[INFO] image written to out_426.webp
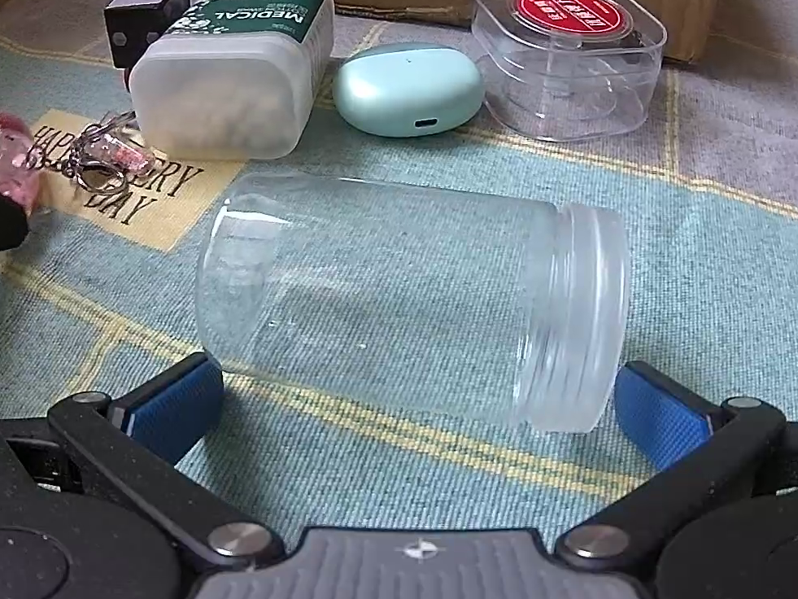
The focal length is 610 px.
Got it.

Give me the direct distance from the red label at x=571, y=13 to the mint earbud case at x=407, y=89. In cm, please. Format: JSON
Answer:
{"value_cm": 7.5}
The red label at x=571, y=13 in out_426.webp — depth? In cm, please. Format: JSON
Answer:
{"value_cm": 22.7}
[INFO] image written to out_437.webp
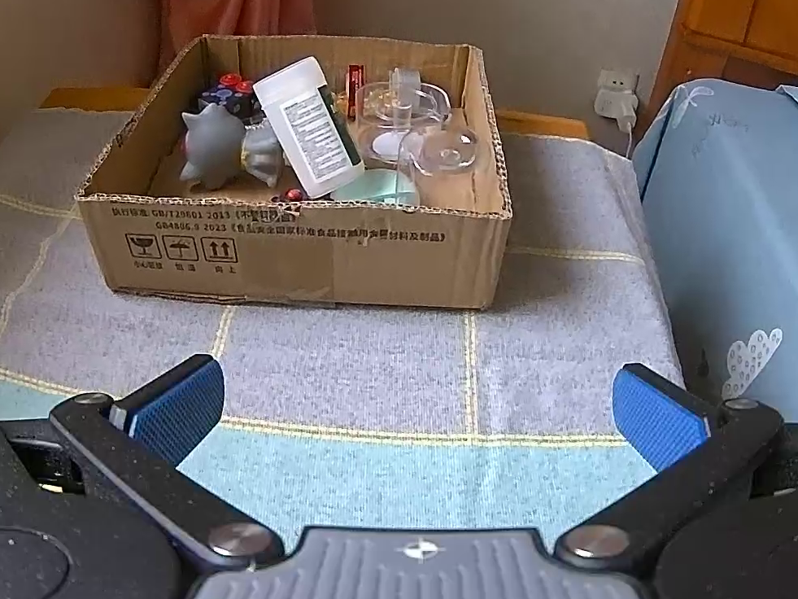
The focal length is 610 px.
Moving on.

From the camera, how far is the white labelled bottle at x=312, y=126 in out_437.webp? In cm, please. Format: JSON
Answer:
{"value_cm": 36.3}
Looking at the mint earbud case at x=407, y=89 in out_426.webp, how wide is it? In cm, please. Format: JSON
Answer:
{"value_cm": 5.7}
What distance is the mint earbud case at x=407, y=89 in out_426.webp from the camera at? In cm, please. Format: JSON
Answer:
{"value_cm": 21.6}
